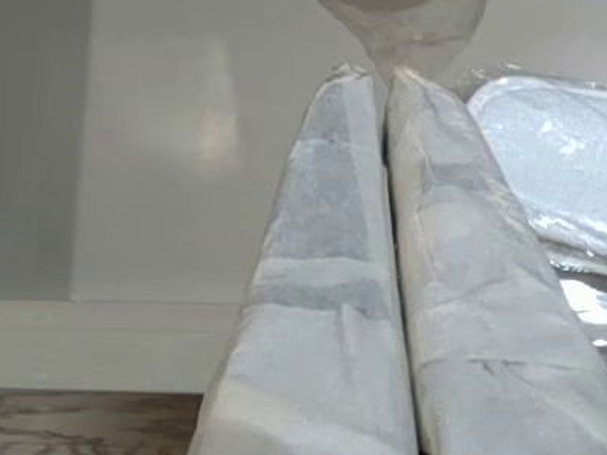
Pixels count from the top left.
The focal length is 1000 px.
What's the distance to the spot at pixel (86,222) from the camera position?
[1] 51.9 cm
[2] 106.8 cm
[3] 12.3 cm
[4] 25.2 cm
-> 1
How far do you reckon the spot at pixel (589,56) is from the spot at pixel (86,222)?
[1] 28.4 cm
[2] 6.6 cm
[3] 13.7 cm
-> 1
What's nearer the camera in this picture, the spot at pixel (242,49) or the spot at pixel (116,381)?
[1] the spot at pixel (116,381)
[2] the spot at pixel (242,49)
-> 1
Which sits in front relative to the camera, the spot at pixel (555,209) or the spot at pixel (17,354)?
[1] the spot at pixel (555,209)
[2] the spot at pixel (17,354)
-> 2
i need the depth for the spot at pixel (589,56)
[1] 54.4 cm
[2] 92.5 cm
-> 1
